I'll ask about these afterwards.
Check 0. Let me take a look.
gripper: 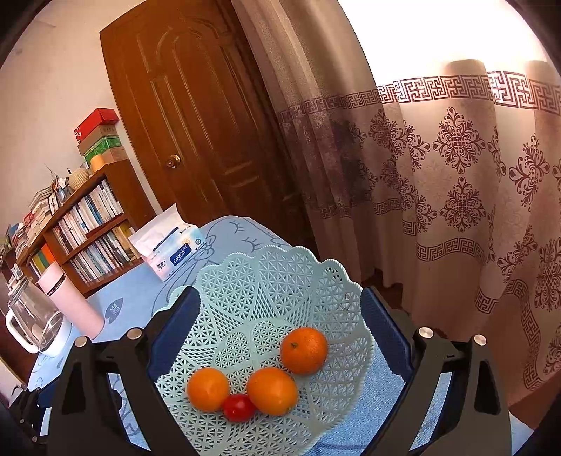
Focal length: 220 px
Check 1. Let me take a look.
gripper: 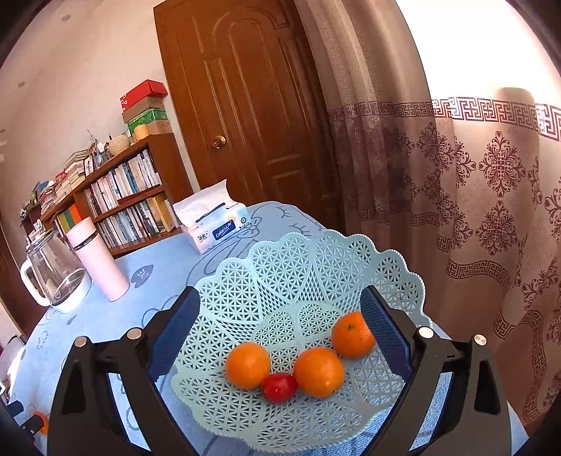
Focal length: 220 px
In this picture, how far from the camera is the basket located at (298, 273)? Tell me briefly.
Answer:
Roughly 24.5 cm from the viewpoint.
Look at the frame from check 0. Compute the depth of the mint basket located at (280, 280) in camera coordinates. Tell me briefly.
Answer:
Close to 22.9 cm.
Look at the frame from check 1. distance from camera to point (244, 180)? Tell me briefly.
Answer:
118.0 cm from the camera.
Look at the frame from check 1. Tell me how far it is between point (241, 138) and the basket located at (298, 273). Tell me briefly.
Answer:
About 102.2 cm, straight-line.
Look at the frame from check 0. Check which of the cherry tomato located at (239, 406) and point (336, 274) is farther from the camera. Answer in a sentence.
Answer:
That's point (336, 274).
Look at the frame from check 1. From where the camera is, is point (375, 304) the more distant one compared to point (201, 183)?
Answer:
no
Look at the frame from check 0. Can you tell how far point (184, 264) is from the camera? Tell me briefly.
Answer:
Roughly 39.3 cm from the viewpoint.
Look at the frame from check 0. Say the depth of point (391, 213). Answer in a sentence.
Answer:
It's 74.7 cm away.
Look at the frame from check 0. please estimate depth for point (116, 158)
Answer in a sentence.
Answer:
I'd estimate 85.7 cm.
